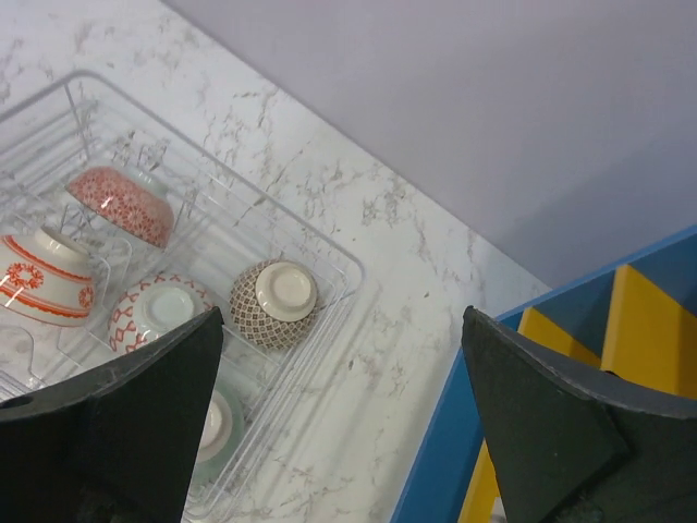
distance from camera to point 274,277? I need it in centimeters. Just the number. 49.3
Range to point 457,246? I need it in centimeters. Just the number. 72.9
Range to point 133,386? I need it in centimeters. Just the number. 8.8
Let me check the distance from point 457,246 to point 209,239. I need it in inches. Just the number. 16.0
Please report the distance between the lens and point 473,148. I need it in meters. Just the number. 0.646
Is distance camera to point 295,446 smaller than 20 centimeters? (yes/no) no
